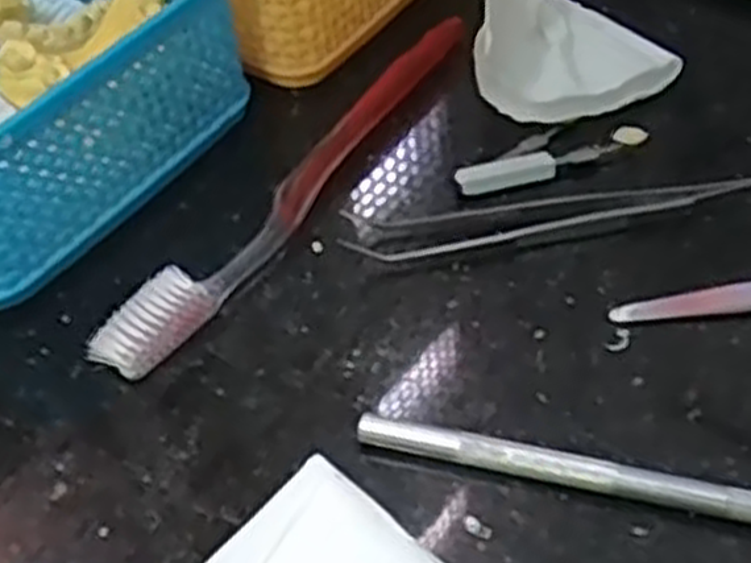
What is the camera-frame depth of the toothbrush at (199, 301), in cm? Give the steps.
Edge pixels: (96, 364), (464, 29)
Physical size across the view ~ 16.8 cm
Size in pixels = sqrt((464 - 96)**2 + (364 - 29)**2) = 498 px
Focal length ~ 1030 px
Distance = focal length * physical size / size in pixels = 1030 * 16.8 / 498 = 34.7 cm
